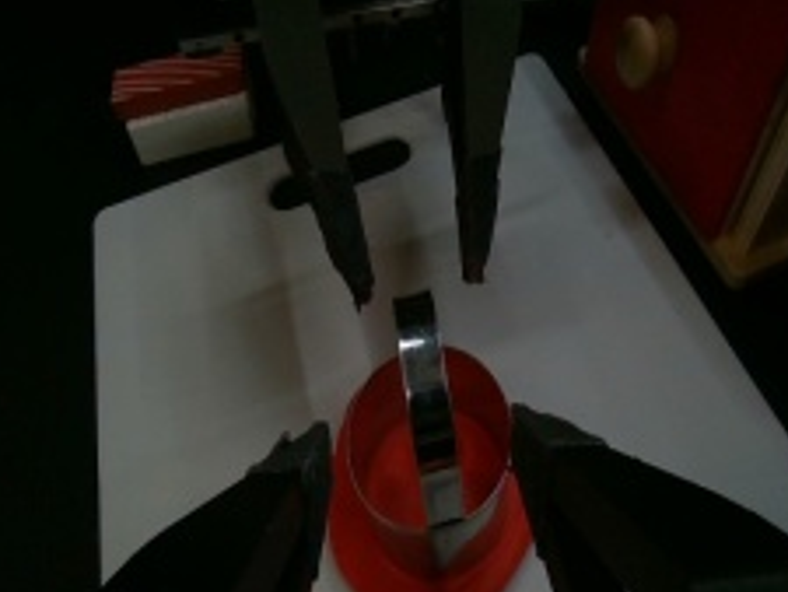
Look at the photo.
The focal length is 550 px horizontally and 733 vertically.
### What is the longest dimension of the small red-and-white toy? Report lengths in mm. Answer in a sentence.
Lengthwise, the small red-and-white toy comes in at around 69 mm.

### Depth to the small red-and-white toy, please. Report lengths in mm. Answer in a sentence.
Along the camera's viewing axis, the small red-and-white toy is 296 mm out.

